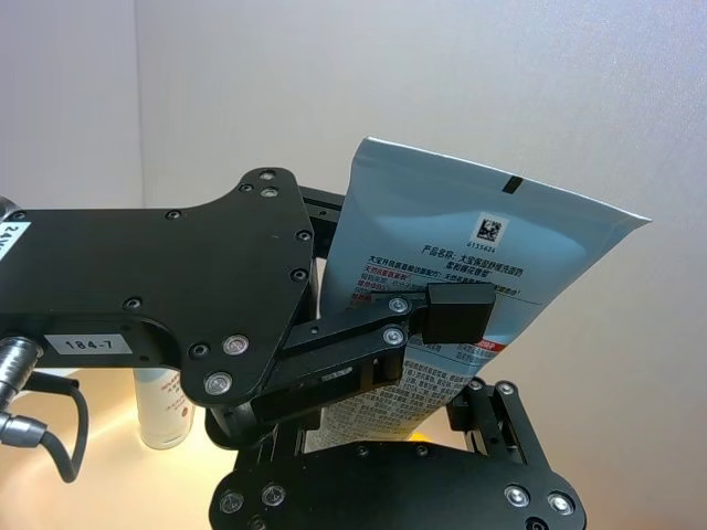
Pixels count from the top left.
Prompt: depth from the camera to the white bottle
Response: 39.7 cm

